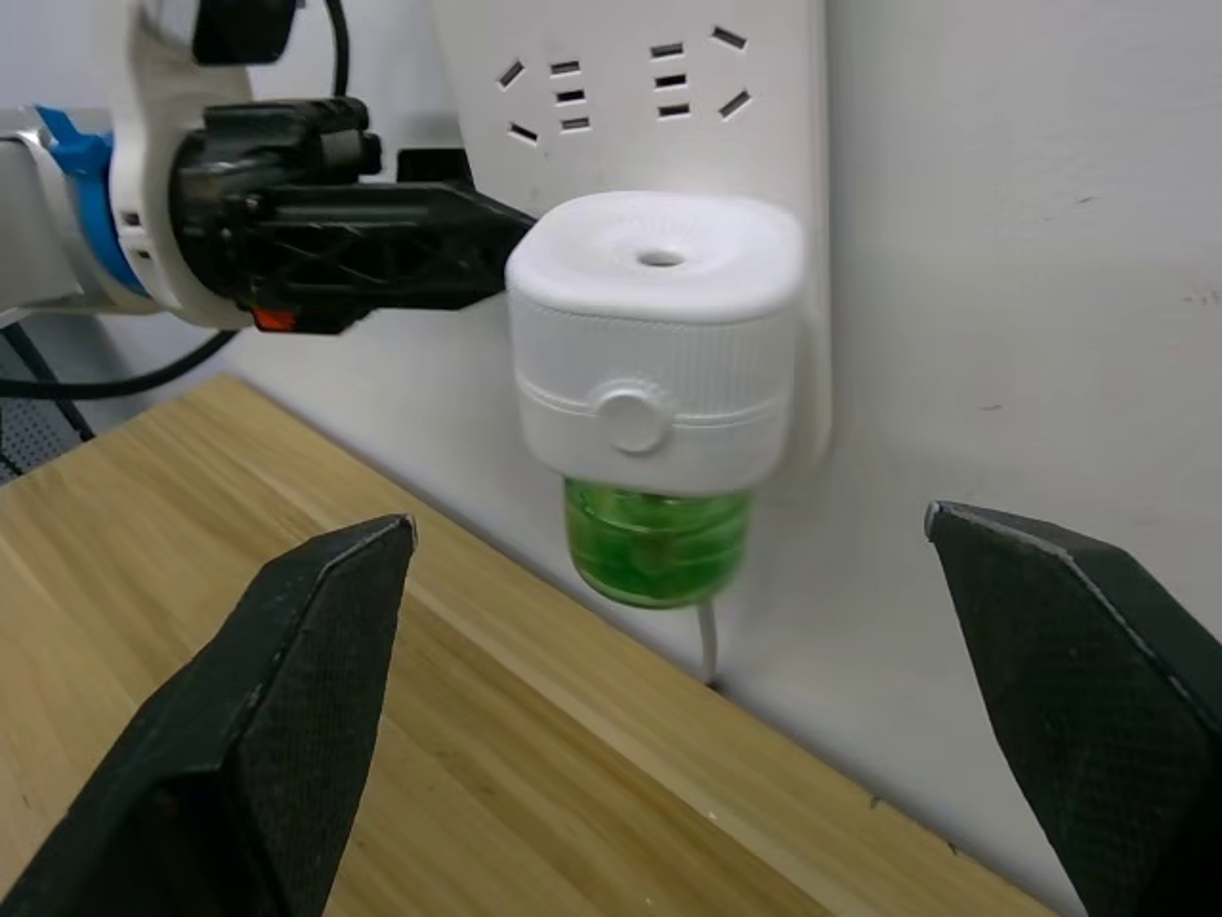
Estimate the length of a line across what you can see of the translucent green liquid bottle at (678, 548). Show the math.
Physical size ≈ 4.2 cm
Opposite edges: (567, 540), (742, 553)
Size in pixels = √((742 − 567)² + (553 − 540)²) = 175 px
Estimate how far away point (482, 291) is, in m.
0.187
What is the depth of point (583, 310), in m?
0.131
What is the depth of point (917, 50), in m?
0.186
